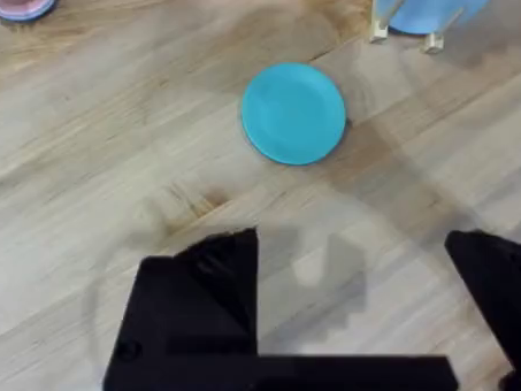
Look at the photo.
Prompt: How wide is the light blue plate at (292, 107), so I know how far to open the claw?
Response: My estimate is 115 mm.

